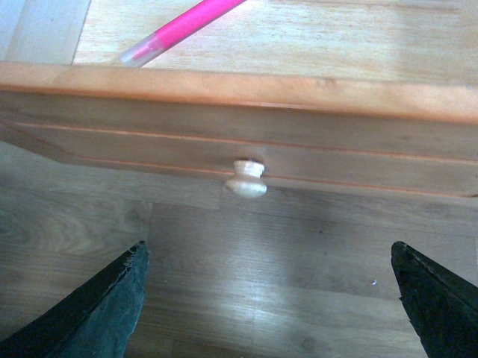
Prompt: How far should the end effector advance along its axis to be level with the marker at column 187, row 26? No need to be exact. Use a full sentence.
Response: Measured along the approach axis, the fingertips are short of the marker at column 187, row 26 by 196 millimeters.

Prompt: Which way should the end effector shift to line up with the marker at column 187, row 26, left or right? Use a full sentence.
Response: To center on the marker at column 187, row 26, the arm must translate left.

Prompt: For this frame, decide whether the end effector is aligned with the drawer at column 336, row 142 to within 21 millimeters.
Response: nope

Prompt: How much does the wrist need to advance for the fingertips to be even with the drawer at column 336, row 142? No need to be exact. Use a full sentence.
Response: The approach depth from the fingertips to the drawer at column 336, row 142 is about 46 millimeters.

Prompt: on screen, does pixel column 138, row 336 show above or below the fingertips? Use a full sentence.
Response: Pixel column 138, row 336 appears below the fingertips in the 2D image.

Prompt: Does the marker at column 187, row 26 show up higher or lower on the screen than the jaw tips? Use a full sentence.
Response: The marker at column 187, row 26 is higher in the picture.

